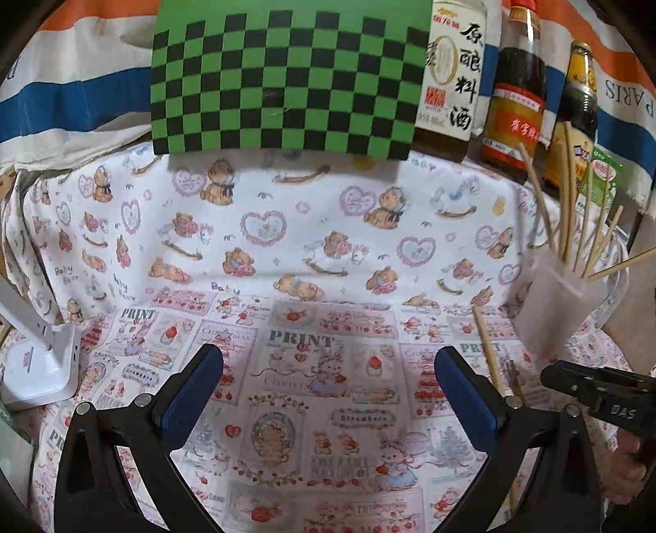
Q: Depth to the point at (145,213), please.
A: 174 mm.
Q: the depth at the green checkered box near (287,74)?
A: 109 mm.
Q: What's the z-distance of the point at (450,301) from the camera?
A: 254 mm.
